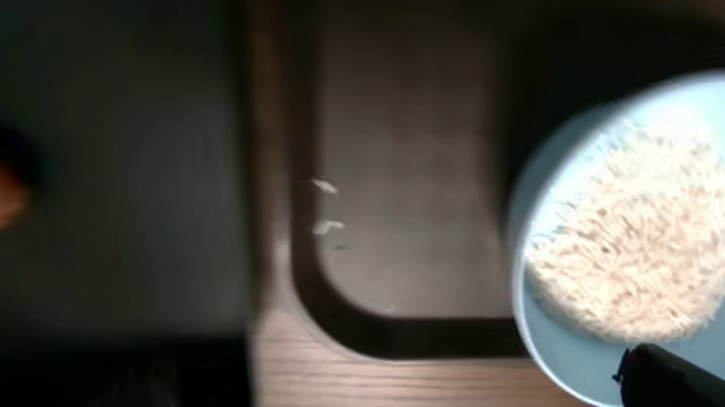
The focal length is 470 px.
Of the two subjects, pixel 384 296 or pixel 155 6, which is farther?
pixel 384 296

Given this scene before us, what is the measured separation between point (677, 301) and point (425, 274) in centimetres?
10.3

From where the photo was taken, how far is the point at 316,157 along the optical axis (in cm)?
17.8

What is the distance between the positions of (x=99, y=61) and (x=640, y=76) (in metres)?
0.196

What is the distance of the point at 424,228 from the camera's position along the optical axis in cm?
18.9

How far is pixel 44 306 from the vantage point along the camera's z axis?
0.630 ft

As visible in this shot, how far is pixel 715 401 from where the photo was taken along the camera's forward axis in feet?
0.216

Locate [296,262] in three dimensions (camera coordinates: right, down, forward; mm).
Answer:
(-25, 23, 183)

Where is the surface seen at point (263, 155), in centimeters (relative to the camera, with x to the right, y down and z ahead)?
(-3.6, -1.8, 17.7)

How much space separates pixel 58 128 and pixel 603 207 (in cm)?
20.4

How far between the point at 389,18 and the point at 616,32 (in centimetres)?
8.6

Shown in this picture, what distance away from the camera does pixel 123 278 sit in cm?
19.0

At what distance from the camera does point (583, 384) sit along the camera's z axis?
16.4 centimetres

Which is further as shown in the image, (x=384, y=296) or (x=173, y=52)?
(x=384, y=296)

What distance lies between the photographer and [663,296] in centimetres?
18.1

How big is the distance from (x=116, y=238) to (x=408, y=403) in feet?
0.471

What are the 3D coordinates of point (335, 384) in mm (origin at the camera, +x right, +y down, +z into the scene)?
(-12, 82, 213)

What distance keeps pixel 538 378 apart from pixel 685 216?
0.099 m

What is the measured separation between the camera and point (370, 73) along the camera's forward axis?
0.170m

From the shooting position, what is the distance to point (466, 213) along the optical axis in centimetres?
18.8
